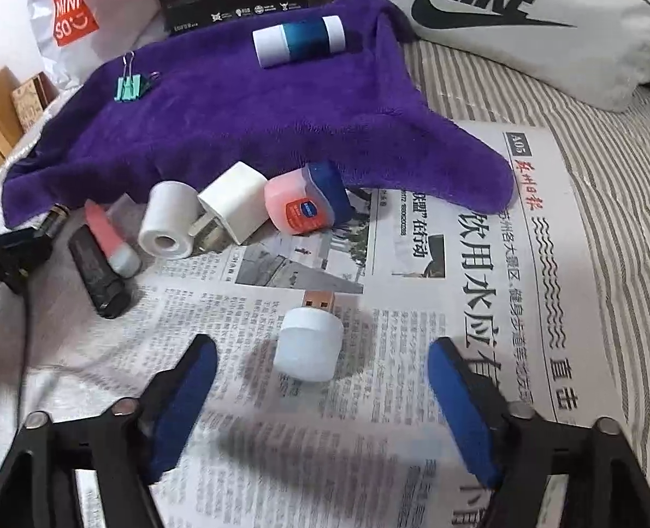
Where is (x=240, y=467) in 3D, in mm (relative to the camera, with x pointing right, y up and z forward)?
(-32, -77, 108)

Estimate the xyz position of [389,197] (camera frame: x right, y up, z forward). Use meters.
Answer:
(0.033, 0.034, 0.168)

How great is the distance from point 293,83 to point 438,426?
0.801ft

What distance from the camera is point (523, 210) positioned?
5.89 inches

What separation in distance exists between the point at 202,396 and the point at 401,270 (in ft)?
0.319

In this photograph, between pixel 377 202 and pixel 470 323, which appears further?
pixel 377 202

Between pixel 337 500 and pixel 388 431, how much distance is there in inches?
1.28

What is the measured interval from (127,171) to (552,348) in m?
0.243

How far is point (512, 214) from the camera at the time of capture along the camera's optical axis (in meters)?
0.150

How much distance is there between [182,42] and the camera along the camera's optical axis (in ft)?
0.912

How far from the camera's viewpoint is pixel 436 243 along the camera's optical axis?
151mm

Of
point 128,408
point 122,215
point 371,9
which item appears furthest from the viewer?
point 371,9

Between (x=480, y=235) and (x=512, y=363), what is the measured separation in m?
0.063

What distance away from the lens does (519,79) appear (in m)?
0.223

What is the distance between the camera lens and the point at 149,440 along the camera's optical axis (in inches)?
2.48

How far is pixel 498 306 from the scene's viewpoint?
130 mm

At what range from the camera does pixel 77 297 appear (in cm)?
16.2

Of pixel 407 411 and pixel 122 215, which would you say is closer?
pixel 407 411

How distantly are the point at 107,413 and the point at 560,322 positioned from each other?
16.7 cm

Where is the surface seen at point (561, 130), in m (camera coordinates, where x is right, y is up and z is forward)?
(0.172, 0.095, 0.184)

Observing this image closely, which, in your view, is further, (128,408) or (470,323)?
(470,323)

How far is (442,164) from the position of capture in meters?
0.148

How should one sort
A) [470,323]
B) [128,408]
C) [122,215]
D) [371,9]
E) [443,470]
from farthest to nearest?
[371,9]
[122,215]
[470,323]
[443,470]
[128,408]
